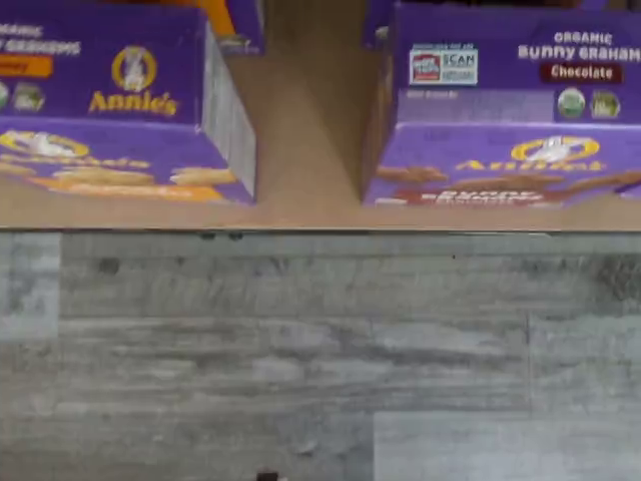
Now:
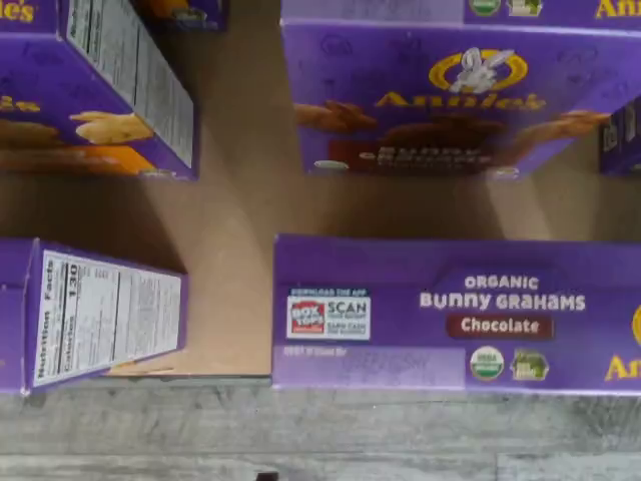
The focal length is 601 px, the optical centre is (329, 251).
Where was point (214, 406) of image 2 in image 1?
[273, 274]
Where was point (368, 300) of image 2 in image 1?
[475, 52]
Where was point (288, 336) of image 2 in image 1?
[411, 83]
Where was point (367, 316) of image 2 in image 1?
[474, 65]
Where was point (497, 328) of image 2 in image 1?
[579, 74]
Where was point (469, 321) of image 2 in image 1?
[557, 68]
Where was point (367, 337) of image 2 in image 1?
[474, 82]
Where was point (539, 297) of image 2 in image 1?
[612, 49]
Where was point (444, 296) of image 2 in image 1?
[537, 48]
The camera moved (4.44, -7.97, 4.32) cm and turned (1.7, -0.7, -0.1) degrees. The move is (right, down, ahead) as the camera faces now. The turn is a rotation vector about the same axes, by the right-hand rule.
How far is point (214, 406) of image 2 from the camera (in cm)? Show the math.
In image 1: (273, 274)
Lens distortion: small
Corrected for the turn = (273, 274) rotated by (-1.7, 0.7, 0.1) degrees = (280, 292)
Parallax in y = 292 − 406 = -114 px
Pixels from centre = 292 − 251 = 41 px
Depth = (focal length × move down − pixels from centre × move ahead) / parallax = (601 × (-7.97) − 41 × 4.32) / (-114) = (-4789.97 − 177.12) / (-114) = -4967.09 / (-114) = 43.6 cm
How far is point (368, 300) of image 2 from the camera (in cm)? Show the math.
In image 1: (475, 52)
Lens distortion: small
Corrected for the turn = (475, 52) rotated by (-1.7, 0.7, 0.1) degrees = (482, 71)
Parallax in y = 71 − 300 = -229 px
Pixels from centre = 71 − 251 = -180 px
Depth = (focal length × move down − pixels from centre × move ahead) / parallax = (601 × (-7.97) − (-180) × 4.32) / (-229) = (-4789.97 − (-777.6)) / (-229) = -4012.37 / (-229) = 17.5 cm
